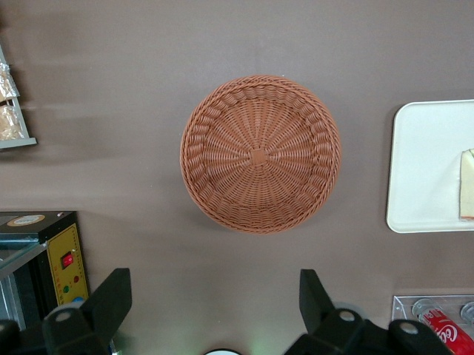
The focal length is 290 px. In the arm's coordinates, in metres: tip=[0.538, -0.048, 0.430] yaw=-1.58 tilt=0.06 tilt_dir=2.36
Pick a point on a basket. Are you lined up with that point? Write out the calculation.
Basket: pixel (261, 157)
Spot straight below the gripper: (240, 164)
Gap right in the image: about 0.041 m
Gap up in the image: about 0.013 m
Image right, in the arm's axes = (cos(yaw), sin(yaw)) = (cos(-1.58), sin(-1.58)) = (-0.009, -1.000)
Image up, in the arm's axes = (-sin(yaw), cos(yaw)) = (1.000, -0.009)
Move = gap right * image right + gap up * image up = 0.041 * (-0.009, -1.000) + 0.013 * (1.000, -0.009) = (0.013, -0.041) m
Goal = tip + move = (0.538, -0.048) + (0.013, -0.041) = (0.551, -0.089) m
Distance to move = sqrt(0.013^2 + (-0.041)^2) = 0.043 m
Lined up (within 0.02 m)? 0.043 >= 0.02, so no
